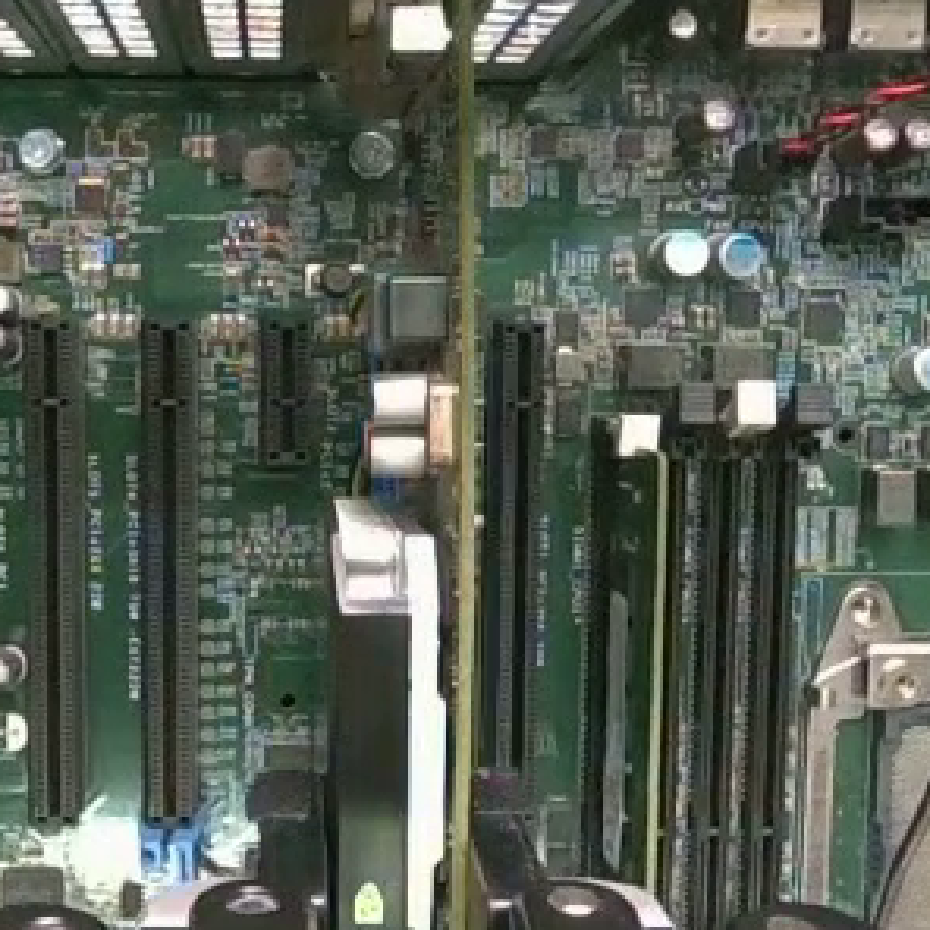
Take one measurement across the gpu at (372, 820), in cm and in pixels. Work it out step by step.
Real size ≈ 1.2 cm
Edge pixels: (331, 820), (444, 820)
Apparent size = 444 - 331 = 113 px
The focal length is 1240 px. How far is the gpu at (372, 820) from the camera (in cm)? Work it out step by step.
Distance from the camera = focal length * real size / apparent size = 1240 * 1.2 / 113 = 13.2 cm
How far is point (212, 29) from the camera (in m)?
0.188
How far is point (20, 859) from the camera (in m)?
0.228
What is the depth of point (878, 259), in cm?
22.6
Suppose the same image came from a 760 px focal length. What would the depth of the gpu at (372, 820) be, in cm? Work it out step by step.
Distance from the camera = focal length * real size / apparent size = 760 * 1.2 / 113 = 8.1 cm
